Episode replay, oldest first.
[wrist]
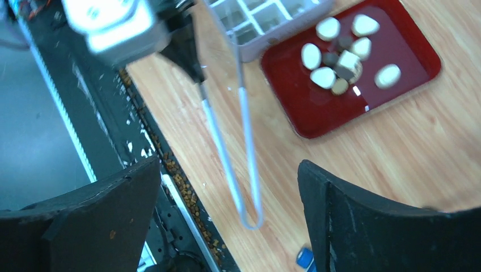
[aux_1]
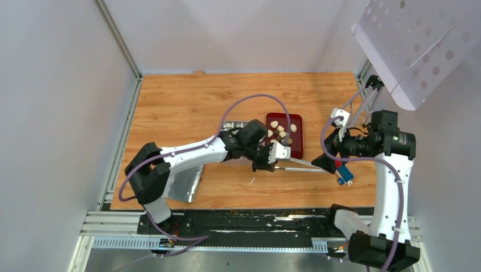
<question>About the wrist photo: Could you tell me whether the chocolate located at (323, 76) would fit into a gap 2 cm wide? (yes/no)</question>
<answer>No.</answer>
